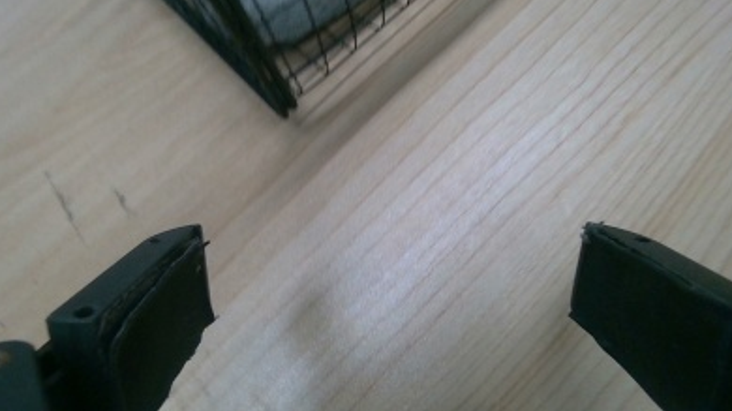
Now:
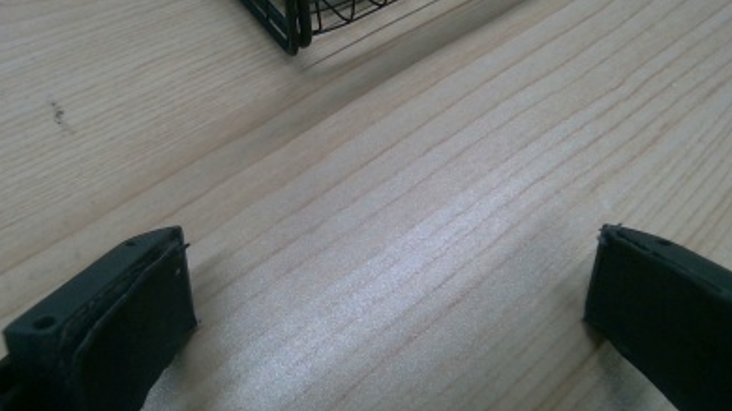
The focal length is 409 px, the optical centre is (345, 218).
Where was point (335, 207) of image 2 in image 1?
[340, 246]
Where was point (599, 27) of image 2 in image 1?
[564, 19]
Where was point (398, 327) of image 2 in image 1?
[399, 338]
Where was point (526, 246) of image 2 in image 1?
[498, 257]
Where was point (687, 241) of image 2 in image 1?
[643, 231]
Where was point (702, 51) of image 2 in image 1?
[670, 25]
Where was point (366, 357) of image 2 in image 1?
[378, 364]
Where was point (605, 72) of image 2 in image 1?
[569, 69]
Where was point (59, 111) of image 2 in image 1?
[122, 198]
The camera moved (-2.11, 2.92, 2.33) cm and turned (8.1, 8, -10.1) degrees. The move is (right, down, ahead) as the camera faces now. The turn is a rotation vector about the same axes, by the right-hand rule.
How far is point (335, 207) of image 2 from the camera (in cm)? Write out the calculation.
Same point in image 1: (340, 246)
Lens distortion: small
Corrected for the turn = (340, 246) rotated by (-8.1, -8, 10.1) degrees = (272, 299)
Disparity in y = 299 - 207 = 92 px
Pixels from centre = 299 - 218 = 81 px
Depth = (focal length · move down - pixels from centre · move ahead) / disparity = (409 · 2.92 - 81 · 2.33) / 92 = (1194.28 - 188.73) / 92 = 1005.55 / 92 = 10.9 cm
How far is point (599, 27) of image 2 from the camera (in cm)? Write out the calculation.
Same point in image 1: (564, 19)
Lens distortion: small
Corrected for the turn = (564, 19) rotated by (-8.1, -8, 10.1) degrees = (510, 127)
Disparity in y = 127 - 27 = 100 px
Pixels from centre = 127 - 218 = -91 px
Depth = (focal length · move down - pixels from centre · move ahead) / disparity = (409 · 2.92 - (-91) · 2.33) / 100 = (1194.28 - (-212.03)) / 100 = 1406.31 / 100 = 14.1 cm
